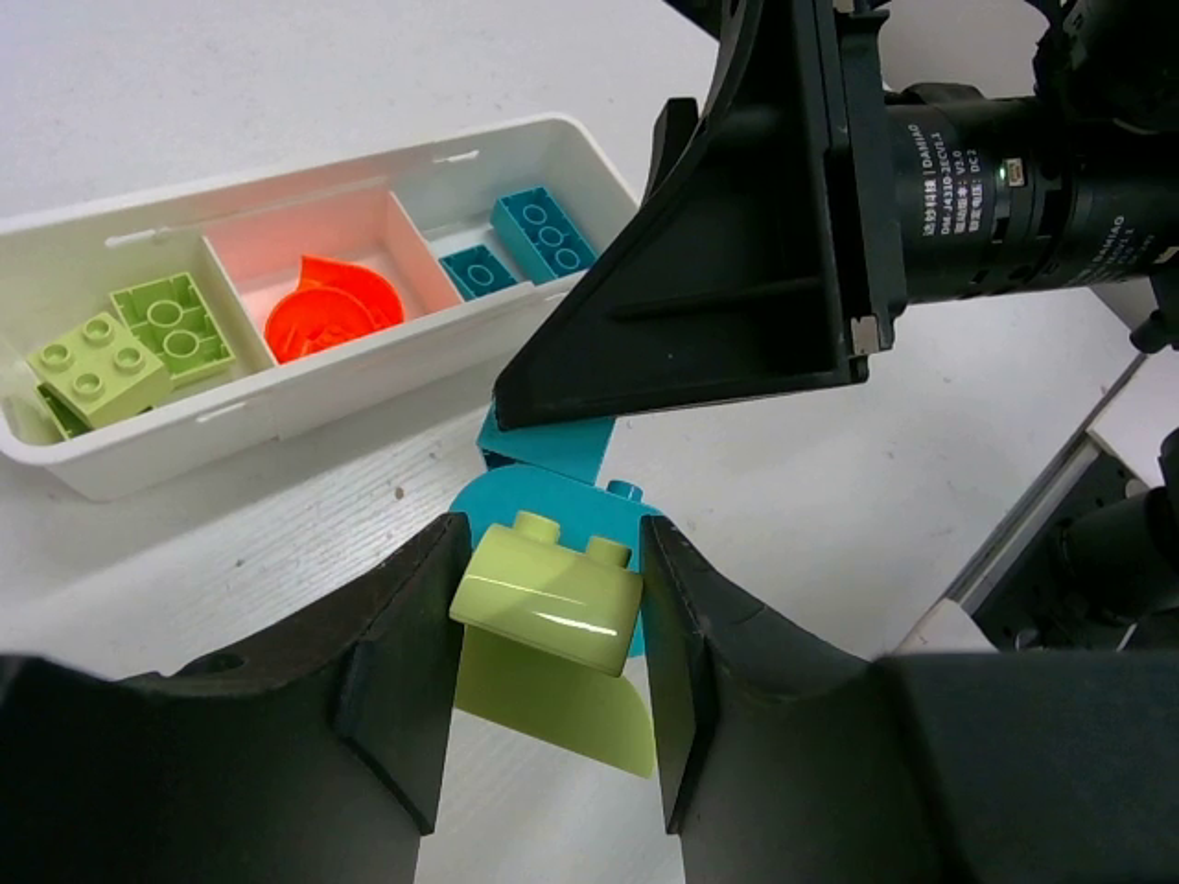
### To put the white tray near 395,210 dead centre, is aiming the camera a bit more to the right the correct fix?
No

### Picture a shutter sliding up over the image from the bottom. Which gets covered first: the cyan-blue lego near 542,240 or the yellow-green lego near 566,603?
The yellow-green lego

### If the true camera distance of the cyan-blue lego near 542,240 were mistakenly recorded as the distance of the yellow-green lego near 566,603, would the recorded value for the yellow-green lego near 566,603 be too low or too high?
Too high

